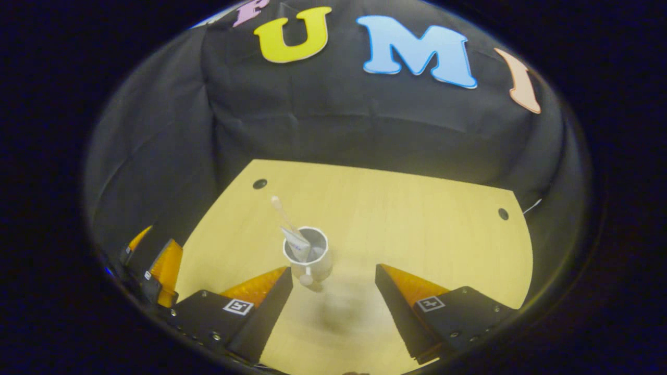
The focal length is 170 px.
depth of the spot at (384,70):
14.4 inches
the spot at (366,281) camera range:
12.4 inches
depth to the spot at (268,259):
14.2 inches
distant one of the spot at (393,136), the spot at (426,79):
the spot at (393,136)
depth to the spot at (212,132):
29.8 inches
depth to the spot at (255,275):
12.9 inches
